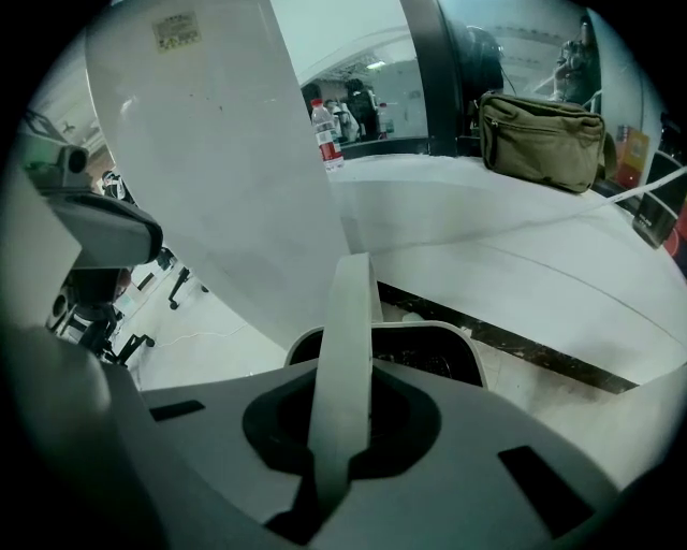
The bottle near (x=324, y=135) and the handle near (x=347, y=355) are 0.542 meters apart.
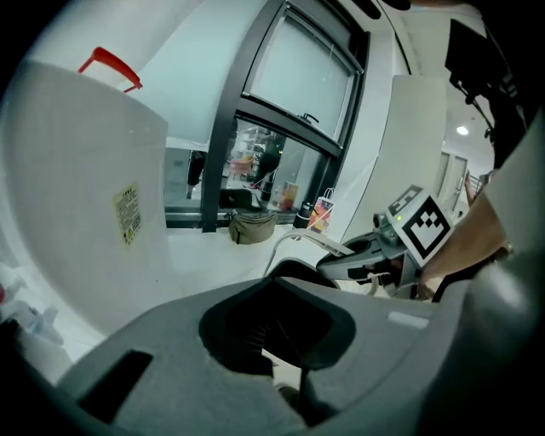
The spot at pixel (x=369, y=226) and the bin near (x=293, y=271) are 0.768 meters apart.
